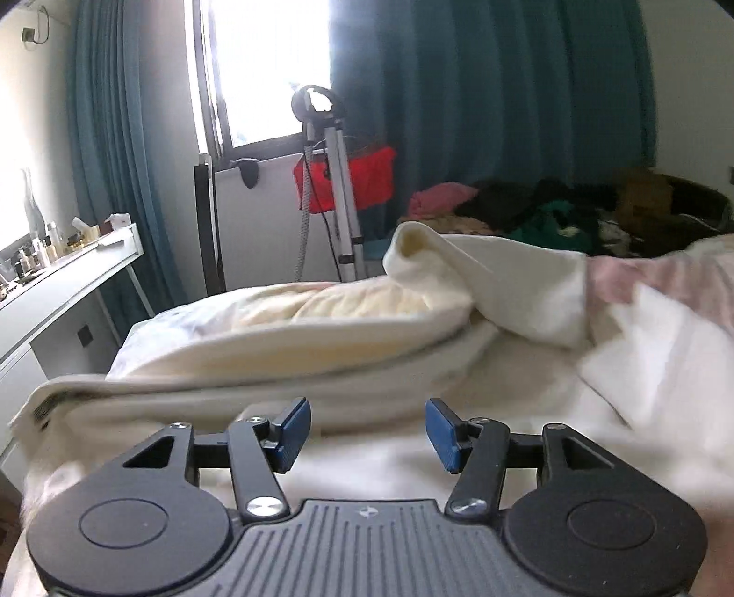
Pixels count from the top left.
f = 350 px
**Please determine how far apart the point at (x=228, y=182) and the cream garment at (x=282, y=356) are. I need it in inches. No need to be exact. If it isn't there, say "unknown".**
57in

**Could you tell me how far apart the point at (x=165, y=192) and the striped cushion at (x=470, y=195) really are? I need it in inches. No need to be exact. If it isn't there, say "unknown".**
unknown

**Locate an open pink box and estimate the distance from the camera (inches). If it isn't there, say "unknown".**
unknown

